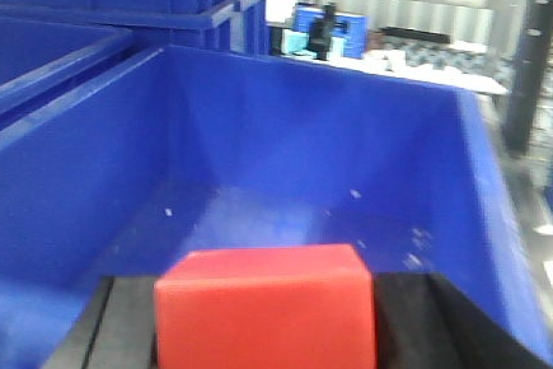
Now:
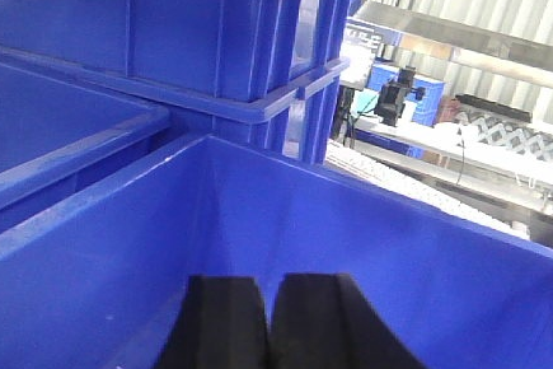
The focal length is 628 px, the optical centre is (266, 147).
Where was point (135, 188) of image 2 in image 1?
[122, 84]
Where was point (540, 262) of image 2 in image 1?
[436, 94]
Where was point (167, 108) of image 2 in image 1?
[130, 29]
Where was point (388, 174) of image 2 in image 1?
hidden
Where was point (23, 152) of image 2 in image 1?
hidden
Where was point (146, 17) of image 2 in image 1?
out of view
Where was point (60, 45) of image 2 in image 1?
out of view
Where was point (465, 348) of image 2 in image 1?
[395, 174]
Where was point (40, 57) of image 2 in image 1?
[10, 7]
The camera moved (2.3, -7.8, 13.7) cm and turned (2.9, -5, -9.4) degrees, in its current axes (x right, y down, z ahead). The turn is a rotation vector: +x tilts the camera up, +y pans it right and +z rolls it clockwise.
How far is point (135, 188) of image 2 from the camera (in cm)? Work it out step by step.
In image 1: (122, 84)
Lens distortion: small
With the camera's turn undone = (122, 84) rotated by (-2.9, 5, 9.4) degrees = (188, 99)
Disparity in y = 99 - 188 = -89 px
Pixels from centre = 99 - 147 = -48 px
Depth = (focal length × move down - pixels from centre × move ahead) / disparity = (628 × (-7.8) - (-48) × 13.7) / (-89) = (-4898.4 - (-657.6)) / (-89) = -4240.8 / (-89) = 47.6 cm
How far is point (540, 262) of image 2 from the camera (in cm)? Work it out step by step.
In image 1: (436, 94)
Lens distortion: small
With the camera's turn undone = (436, 94) rotated by (-2.9, 5, 9.4) degrees = (500, 158)
Disparity in y = 158 - 262 = -104 px
Pixels from centre = 158 - 147 = 11 px
Depth = (focal length × move down - pixels from centre × move ahead) / disparity = (628 × (-7.8) - 11 × 13.7) / (-104) = (-4898.4 - 150.7) / (-104) = -5049.1 / (-104) = 48.5 cm
